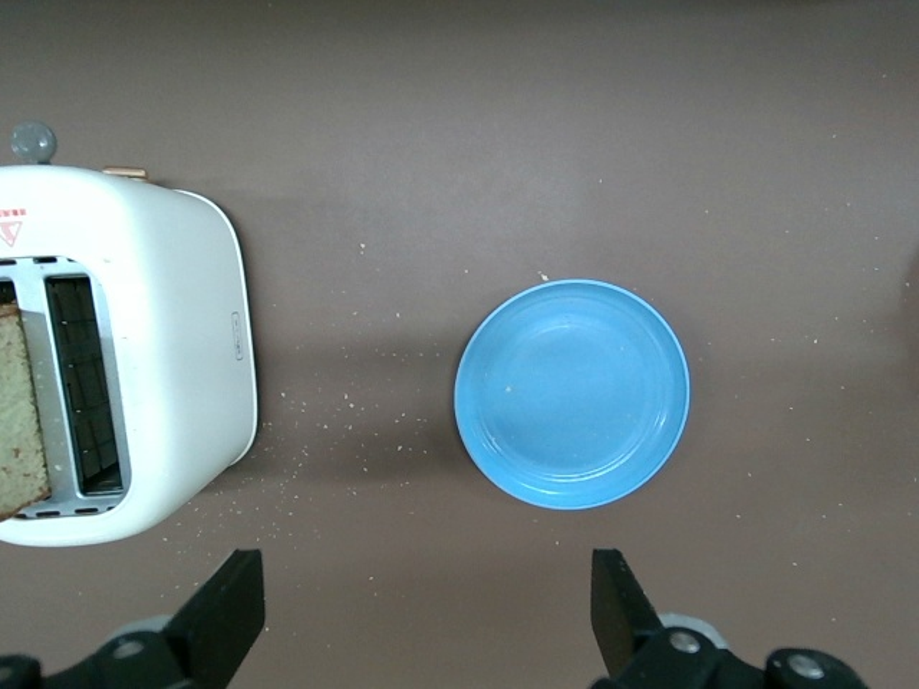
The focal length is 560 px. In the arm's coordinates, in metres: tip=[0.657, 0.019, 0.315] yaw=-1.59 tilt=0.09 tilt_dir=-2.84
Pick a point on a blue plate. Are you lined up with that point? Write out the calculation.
Blue plate: pixel (573, 395)
Where the gripper would land: (441, 359)
Gap right in the picture ~ 0.114 m
Gap up in the picture ~ -0.034 m
Picture right, in the arm's axes = (cos(yaw), sin(yaw)) = (cos(-1.59), sin(-1.59)) = (-0.019, -1.000)
Picture up, in the arm's axes = (-sin(yaw), cos(yaw)) = (1.000, -0.019)
Move = gap right * picture right + gap up * picture up = 0.114 * (-0.019, -1.000) + (-0.034) * (1.000, -0.019) = (-0.036, -0.113) m
Goal = tip + move = (0.657, 0.019) + (-0.036, -0.113) = (0.621, -0.094) m
Length of the move = sqrt((-0.036)**2 + (-0.113)**2) = 0.119 m
Lined up (within 0.02 m)? 0.119 >= 0.02, so no
